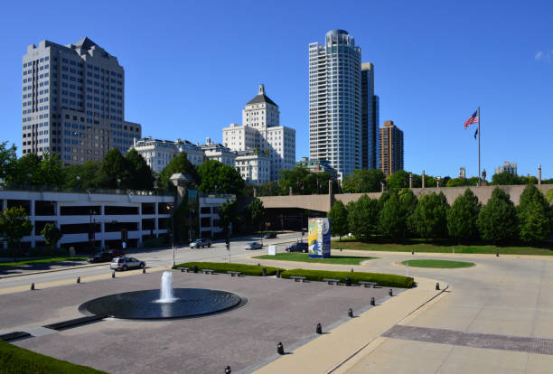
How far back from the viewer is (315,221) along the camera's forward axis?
173 ft

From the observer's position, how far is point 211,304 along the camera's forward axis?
27.2m

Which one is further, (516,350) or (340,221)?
(340,221)

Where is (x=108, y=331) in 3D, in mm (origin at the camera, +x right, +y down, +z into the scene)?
(-8460, 7274, 21688)

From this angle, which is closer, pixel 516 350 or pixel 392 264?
pixel 516 350

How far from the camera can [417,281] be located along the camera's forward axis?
118 feet

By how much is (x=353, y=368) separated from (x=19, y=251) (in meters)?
57.5

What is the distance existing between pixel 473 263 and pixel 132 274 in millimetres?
36575

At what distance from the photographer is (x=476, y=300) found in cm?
2794

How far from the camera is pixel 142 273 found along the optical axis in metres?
43.5

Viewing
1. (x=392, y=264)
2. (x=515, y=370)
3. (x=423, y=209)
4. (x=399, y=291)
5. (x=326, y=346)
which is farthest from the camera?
(x=423, y=209)

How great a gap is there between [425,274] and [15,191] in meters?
57.3

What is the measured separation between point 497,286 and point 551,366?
718 inches

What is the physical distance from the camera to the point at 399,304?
26750 millimetres

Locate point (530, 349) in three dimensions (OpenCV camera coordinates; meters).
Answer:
(10.55, 6.73, 17.83)

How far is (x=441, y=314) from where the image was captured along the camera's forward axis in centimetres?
2419

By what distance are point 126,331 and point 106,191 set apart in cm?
5869

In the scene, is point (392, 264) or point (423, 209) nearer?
point (392, 264)

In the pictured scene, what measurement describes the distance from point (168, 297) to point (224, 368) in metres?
14.7

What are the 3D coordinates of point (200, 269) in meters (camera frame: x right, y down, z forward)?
(-7.69, 8.33, 43.28)

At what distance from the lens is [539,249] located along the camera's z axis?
2269 inches

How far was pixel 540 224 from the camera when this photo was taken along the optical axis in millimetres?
57438

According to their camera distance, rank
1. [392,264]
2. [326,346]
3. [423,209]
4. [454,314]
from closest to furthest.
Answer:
[326,346]
[454,314]
[392,264]
[423,209]
